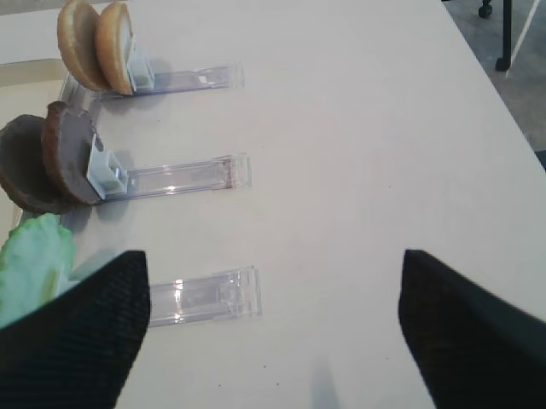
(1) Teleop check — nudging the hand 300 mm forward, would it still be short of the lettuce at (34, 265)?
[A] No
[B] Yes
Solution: A
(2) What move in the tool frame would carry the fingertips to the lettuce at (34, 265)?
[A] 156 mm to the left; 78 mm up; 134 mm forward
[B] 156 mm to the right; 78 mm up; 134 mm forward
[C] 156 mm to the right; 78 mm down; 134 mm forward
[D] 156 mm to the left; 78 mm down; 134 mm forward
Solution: D
